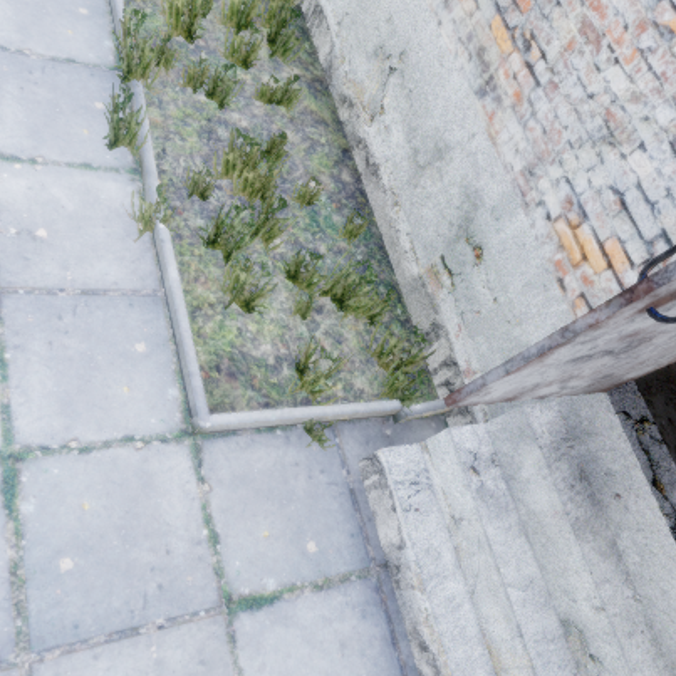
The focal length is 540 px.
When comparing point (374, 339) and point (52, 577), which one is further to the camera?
point (374, 339)

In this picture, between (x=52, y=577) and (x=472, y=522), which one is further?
(x=472, y=522)

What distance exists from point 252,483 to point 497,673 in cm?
176

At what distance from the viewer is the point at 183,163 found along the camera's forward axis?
163 inches

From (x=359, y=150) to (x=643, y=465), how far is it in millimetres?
3456

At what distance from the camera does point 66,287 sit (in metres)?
3.16

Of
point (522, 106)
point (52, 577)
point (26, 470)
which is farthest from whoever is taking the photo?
point (522, 106)

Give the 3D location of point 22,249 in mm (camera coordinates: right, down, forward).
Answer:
(-1932, -537, 3147)

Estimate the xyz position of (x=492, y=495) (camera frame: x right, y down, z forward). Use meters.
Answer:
(0.90, 0.95, 3.22)

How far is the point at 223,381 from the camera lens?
3387 mm

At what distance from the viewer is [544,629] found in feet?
9.64

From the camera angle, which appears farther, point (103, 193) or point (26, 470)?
point (103, 193)

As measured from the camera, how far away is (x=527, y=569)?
3083 mm

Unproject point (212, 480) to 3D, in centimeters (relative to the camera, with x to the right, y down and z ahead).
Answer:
(-75, 85, 302)

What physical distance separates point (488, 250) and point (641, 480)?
1710mm

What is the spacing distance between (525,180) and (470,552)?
2312 millimetres

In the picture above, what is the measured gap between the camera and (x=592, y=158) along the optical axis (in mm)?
3313

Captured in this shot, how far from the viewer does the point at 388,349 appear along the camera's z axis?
3.98 meters

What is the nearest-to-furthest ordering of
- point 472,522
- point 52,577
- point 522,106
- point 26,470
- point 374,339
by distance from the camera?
point 52,577, point 26,470, point 472,522, point 522,106, point 374,339

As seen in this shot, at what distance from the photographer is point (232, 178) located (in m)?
4.27

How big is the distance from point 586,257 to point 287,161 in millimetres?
2520

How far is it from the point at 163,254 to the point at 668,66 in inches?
112

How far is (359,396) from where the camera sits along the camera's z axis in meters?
3.88
